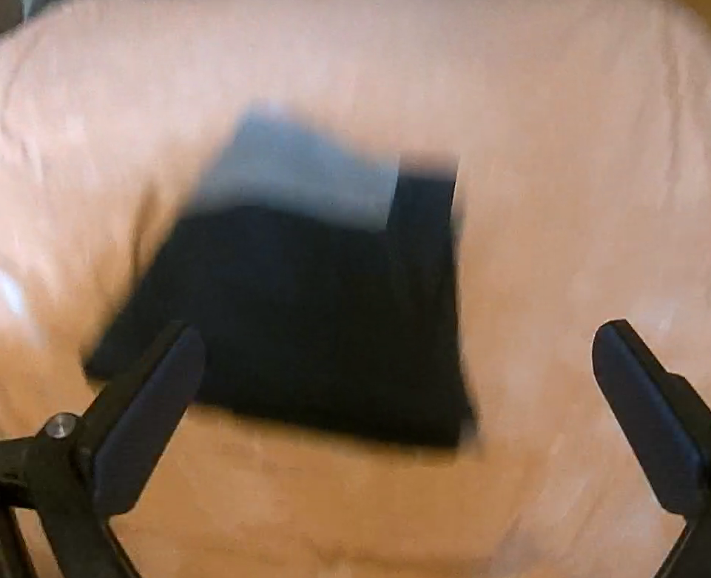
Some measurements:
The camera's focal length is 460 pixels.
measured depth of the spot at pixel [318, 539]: 25 centimetres
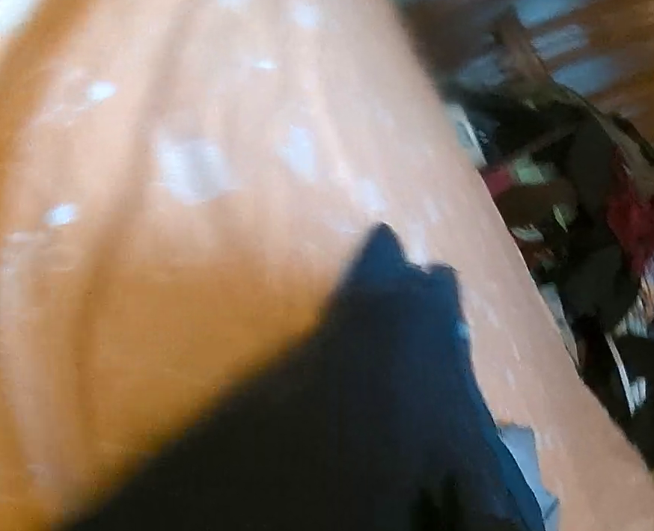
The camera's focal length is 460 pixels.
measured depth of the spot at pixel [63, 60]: 13 centimetres
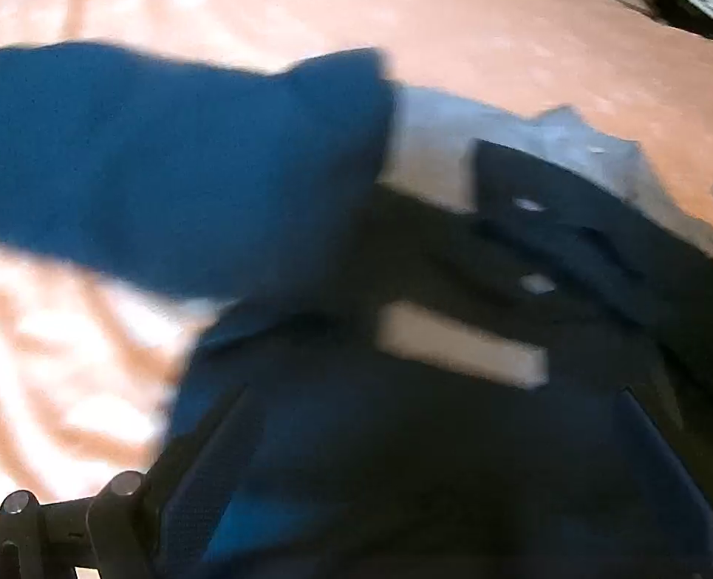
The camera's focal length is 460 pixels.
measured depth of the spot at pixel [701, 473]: 6 centimetres
